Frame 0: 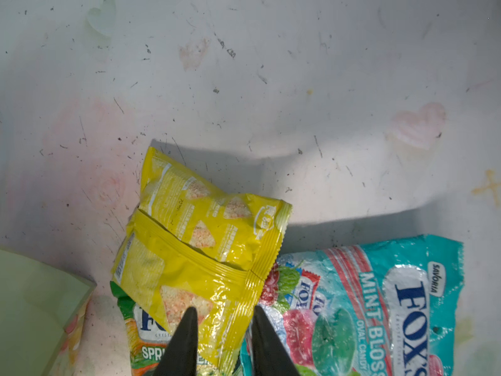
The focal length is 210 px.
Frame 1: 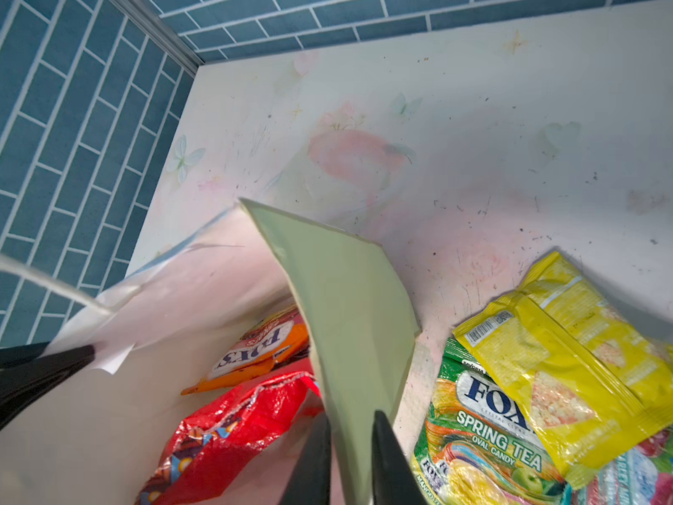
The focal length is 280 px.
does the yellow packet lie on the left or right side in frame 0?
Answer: left
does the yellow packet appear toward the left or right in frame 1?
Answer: right
